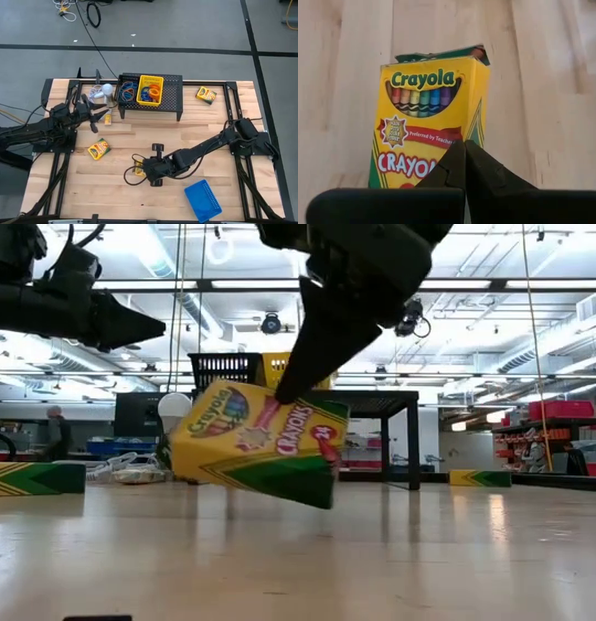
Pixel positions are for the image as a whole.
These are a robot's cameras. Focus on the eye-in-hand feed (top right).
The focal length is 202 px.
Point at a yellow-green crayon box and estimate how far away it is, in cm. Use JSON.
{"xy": [427, 121], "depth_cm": 12.3}
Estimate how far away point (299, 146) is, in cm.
15.7
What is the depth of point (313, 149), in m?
0.16
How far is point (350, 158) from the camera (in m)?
0.16
